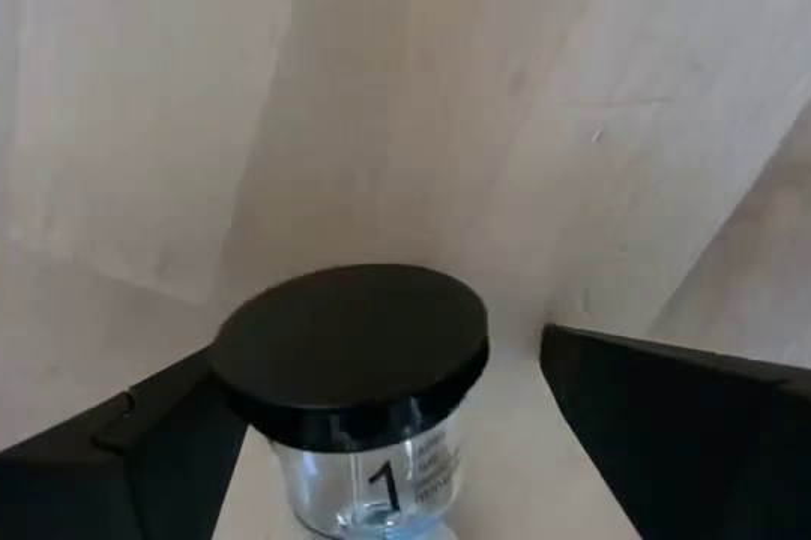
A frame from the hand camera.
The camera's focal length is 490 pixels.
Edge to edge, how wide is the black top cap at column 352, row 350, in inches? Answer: 1.7in
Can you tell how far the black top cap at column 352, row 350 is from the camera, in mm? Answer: It's roughly 82mm from the lens.
